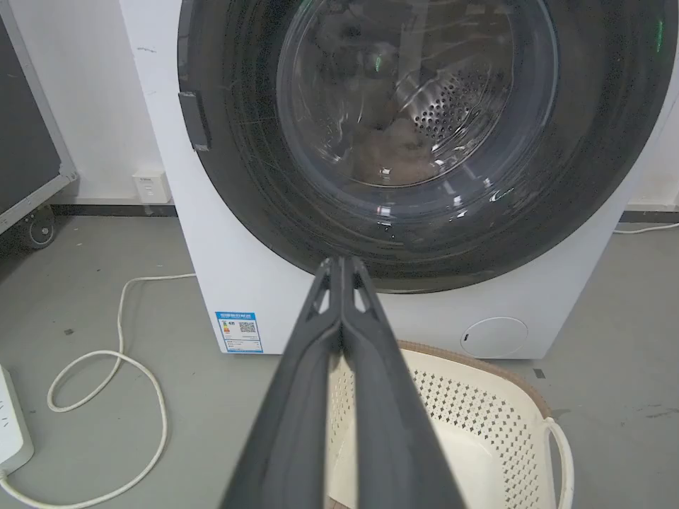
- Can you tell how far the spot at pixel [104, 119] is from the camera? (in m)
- roughly 0.974 m
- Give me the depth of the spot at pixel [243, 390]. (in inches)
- roughly 25.1 in
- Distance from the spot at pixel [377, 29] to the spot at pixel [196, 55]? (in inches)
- roughly 7.6 in
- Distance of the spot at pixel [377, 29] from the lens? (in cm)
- roughly 36.9 cm
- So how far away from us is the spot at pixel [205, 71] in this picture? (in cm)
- roughly 34.8 cm
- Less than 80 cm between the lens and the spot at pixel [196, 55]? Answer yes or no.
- yes
